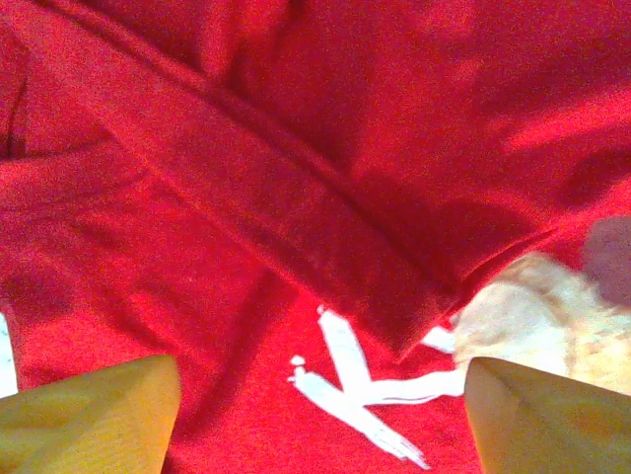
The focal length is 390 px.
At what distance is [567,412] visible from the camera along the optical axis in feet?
0.218

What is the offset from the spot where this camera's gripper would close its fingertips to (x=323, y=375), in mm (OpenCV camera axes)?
(2, 18, 50)

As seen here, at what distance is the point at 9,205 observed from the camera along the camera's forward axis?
14.3cm

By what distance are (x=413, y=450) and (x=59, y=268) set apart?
0.491 ft

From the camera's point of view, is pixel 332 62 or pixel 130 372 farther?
pixel 332 62

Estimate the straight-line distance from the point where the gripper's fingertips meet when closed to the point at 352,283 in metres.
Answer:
0.041

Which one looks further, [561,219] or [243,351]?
[243,351]

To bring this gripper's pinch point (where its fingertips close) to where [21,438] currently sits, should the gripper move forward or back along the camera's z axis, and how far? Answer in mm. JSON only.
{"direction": "back", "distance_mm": 35}

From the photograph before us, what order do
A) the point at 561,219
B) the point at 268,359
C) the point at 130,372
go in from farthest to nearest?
the point at 268,359 → the point at 561,219 → the point at 130,372

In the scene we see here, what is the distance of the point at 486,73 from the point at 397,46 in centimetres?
2.8

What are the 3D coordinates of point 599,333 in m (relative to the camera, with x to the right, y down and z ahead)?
(0.092, 0.031, 0.122)

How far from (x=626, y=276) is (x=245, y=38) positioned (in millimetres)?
145

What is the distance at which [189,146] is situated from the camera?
0.448ft

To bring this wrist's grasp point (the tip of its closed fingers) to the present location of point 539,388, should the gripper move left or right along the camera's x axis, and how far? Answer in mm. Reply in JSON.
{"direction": "right", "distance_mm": 42}

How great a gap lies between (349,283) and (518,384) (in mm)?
63

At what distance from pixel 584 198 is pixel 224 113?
0.119 m

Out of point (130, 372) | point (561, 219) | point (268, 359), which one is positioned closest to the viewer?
point (130, 372)

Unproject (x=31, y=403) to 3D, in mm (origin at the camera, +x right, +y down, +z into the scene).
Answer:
(-51, 30, 68)

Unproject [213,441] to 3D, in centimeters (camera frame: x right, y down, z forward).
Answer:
(-4.0, 8.1, 15.0)

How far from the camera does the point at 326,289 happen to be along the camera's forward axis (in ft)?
0.427

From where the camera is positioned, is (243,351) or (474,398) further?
(243,351)

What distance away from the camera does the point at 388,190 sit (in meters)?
0.128

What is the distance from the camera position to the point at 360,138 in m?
0.127

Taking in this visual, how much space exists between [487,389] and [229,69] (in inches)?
4.79

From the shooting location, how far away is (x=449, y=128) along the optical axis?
4.75 inches

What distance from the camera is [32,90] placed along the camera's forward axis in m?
0.142

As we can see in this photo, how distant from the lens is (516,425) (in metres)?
0.070
